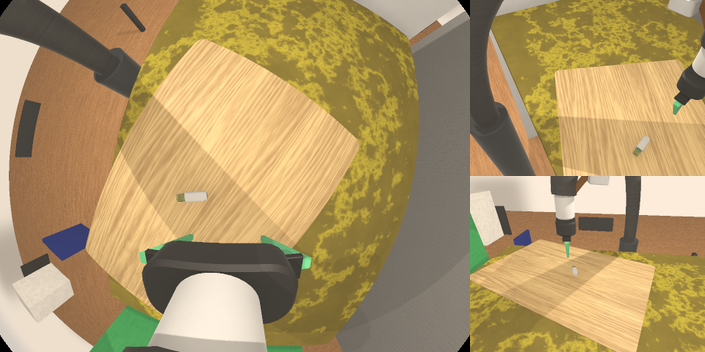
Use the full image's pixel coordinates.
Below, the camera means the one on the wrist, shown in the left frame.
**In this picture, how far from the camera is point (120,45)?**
about 114.5 cm

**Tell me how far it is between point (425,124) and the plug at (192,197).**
about 59.9 cm

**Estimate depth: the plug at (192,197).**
about 26.9 cm

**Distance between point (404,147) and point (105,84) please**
about 66.4 cm

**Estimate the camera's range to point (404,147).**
about 25.6 cm

